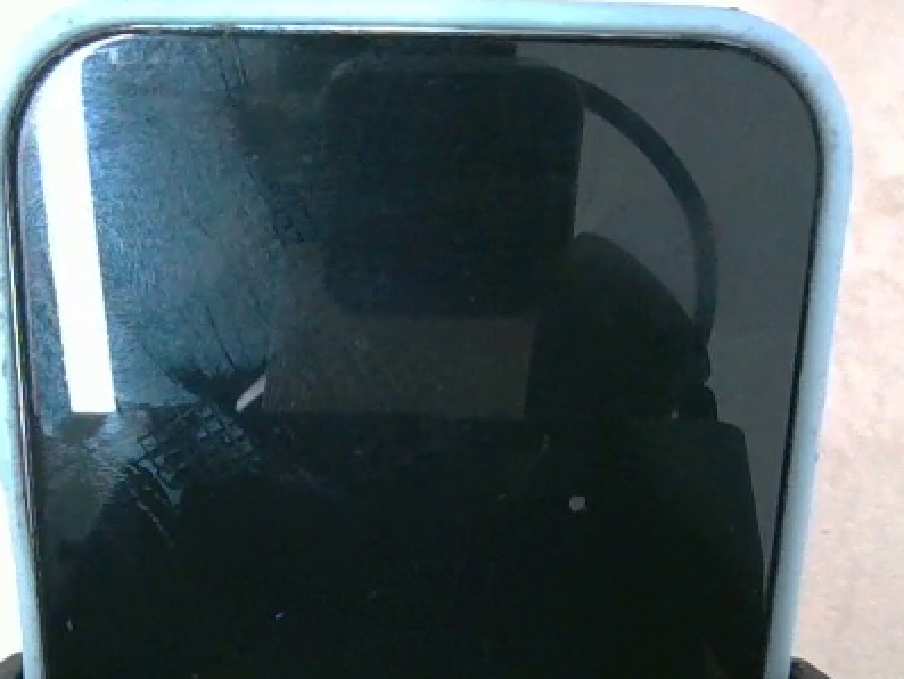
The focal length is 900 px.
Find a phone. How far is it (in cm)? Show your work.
Position in the image: (415, 311)
Edges: (5, 475), (809, 475)
Span in the image = 809 - 5 = 804 px
Real span: about 7.2 cm
Distance = focal length * real span / span in the image = 900 * 7.2 / 804 = 8.1 cm
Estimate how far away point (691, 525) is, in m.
0.080
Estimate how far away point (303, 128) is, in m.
0.072
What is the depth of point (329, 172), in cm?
7.3
